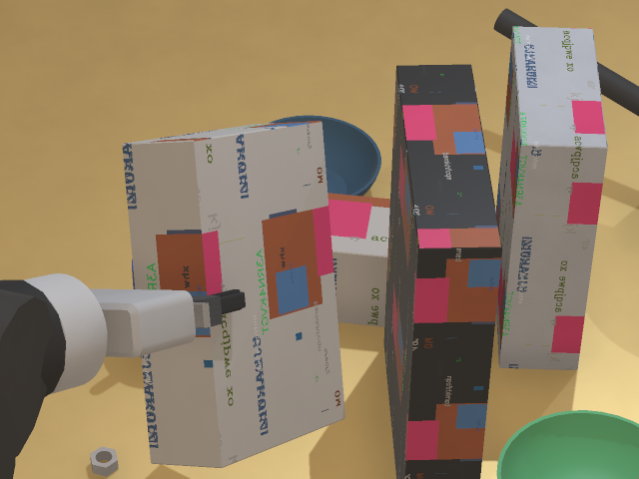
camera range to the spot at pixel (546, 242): 147 cm.
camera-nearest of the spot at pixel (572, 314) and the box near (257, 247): The box near (257, 247).
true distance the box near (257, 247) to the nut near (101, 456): 27 cm.
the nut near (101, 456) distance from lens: 148 cm.
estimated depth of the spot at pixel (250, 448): 130 cm.
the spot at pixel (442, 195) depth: 129 cm.
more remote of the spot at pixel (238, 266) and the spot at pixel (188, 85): The spot at pixel (188, 85).
